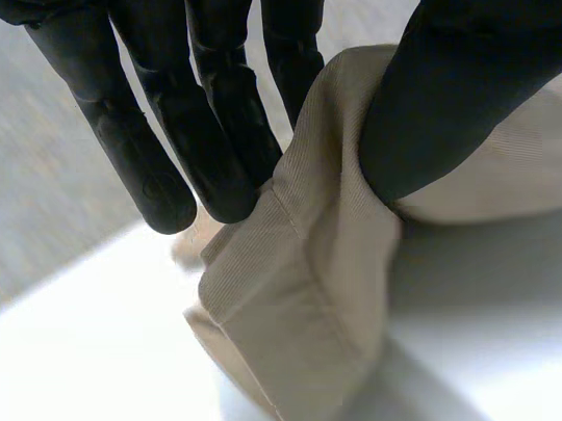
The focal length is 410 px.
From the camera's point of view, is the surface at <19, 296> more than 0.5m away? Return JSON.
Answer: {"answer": true}
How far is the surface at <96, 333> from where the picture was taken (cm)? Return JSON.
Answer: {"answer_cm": 43.3}
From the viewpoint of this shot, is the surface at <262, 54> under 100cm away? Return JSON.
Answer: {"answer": true}
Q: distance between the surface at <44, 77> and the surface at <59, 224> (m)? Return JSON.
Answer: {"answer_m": 0.217}
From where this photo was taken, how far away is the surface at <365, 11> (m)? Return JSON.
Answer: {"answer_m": 0.731}
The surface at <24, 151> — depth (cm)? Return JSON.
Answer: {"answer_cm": 59.3}
